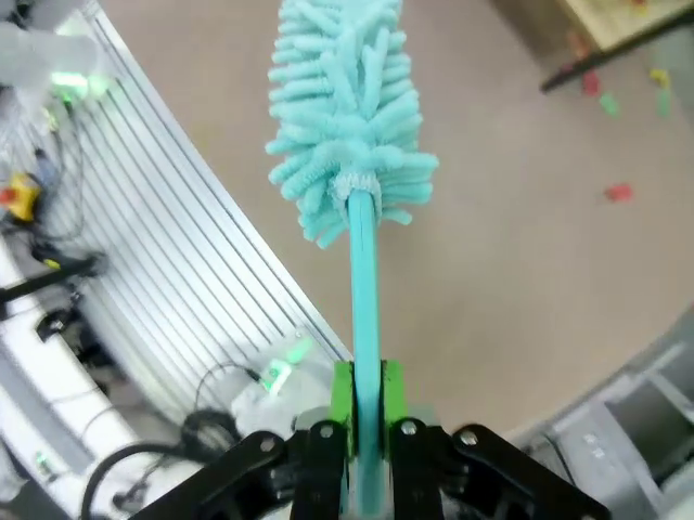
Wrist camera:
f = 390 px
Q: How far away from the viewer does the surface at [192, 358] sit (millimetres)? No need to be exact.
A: 705mm
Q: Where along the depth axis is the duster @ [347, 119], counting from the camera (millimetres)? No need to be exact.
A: 140mm
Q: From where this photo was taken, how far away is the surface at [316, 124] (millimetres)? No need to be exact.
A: 145mm
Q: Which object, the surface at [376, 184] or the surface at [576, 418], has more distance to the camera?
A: The surface at [576, 418]
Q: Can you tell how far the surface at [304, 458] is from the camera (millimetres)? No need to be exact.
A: 92mm
